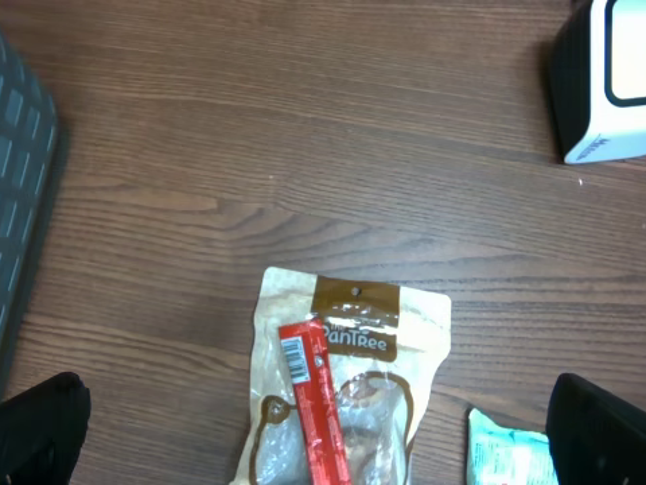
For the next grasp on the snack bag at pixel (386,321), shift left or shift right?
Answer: Right.
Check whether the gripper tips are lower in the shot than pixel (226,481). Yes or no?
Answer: No.
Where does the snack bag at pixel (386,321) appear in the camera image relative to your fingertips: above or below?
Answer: Above.
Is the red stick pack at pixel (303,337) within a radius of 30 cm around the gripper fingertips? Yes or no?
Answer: Yes.
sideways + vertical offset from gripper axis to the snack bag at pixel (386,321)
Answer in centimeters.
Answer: 5.8 cm right / 13.2 cm down.
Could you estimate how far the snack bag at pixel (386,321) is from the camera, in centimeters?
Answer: 34.1 cm.
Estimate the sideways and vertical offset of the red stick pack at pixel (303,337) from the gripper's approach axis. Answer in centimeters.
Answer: 0.7 cm left / 13.3 cm down.
